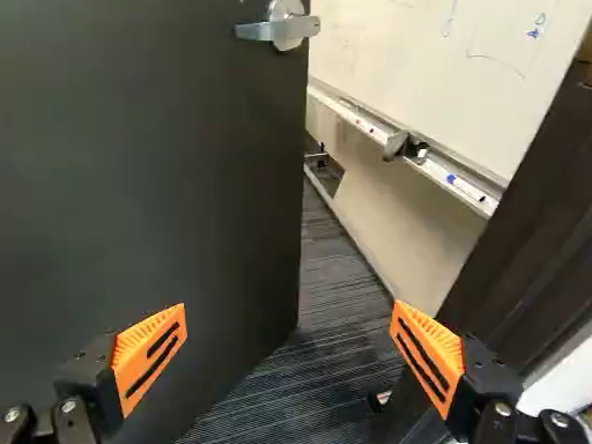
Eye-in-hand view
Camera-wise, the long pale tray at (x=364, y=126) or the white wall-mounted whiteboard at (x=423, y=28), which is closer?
The white wall-mounted whiteboard.

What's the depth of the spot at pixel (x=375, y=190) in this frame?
~57.0 inches.

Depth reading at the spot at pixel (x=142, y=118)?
~16.9 inches.

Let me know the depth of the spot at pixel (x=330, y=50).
~56.8 inches.

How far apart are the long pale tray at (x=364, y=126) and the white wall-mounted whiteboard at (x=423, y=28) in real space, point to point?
~13.7 inches.

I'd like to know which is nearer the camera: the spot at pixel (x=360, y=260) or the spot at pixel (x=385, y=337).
The spot at pixel (x=385, y=337).

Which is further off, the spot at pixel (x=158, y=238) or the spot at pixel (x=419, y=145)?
The spot at pixel (x=419, y=145).

